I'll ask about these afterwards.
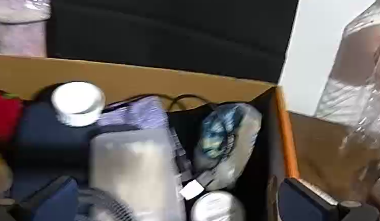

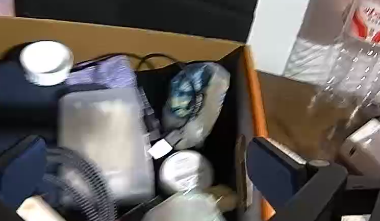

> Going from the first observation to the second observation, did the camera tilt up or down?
Down.
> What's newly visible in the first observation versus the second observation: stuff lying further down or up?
Up.
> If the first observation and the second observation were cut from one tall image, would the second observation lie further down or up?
Down.
